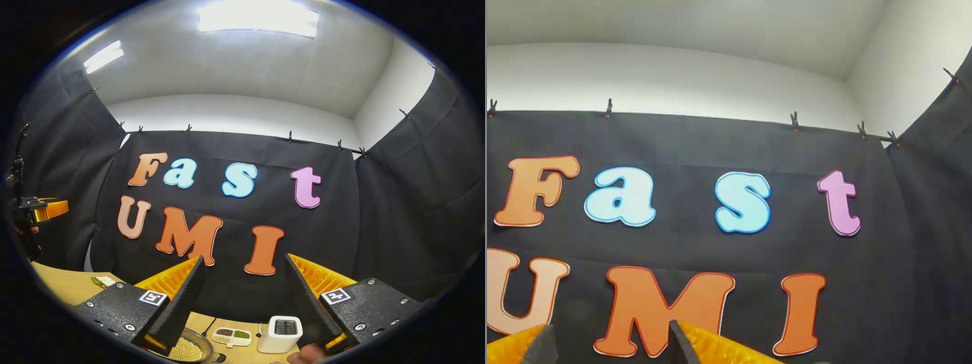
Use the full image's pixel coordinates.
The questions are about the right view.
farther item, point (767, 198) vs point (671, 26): point (671, 26)
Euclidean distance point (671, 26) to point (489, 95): 1.47 metres
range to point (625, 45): 1.97 metres
